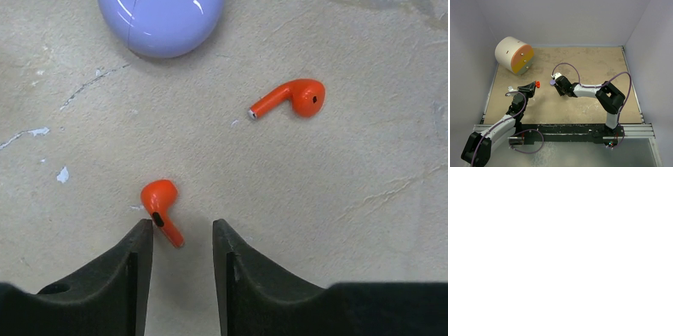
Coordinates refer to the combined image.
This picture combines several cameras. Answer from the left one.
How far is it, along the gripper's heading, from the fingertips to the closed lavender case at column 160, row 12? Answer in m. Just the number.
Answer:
0.047
